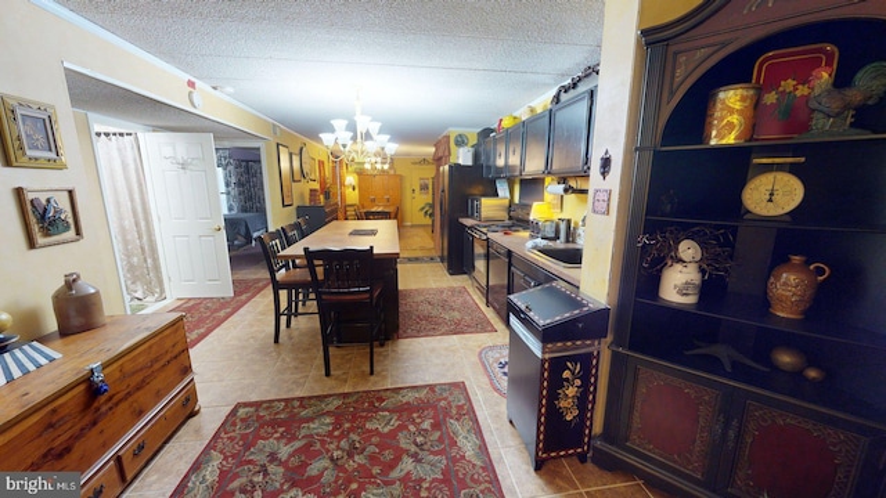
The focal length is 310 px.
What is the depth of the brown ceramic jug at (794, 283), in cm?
121.1
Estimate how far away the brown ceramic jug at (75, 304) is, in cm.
157.8
